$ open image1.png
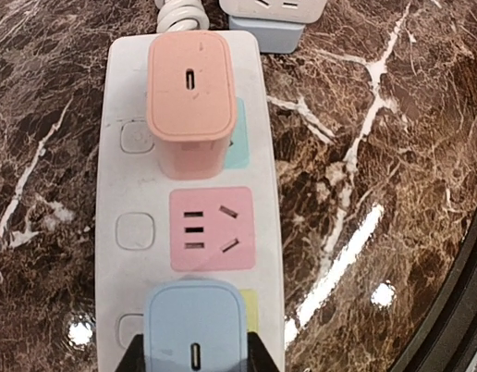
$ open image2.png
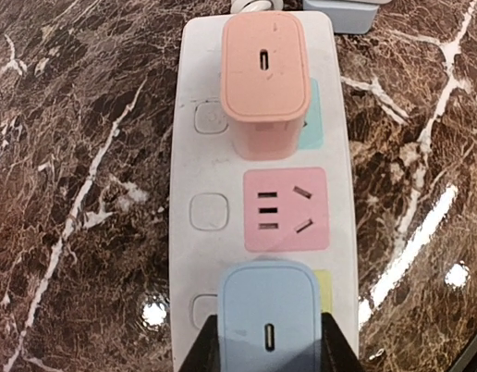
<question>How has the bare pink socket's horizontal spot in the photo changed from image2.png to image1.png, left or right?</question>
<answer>Left</answer>
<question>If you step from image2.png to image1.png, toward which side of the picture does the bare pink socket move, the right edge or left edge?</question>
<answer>Left edge</answer>
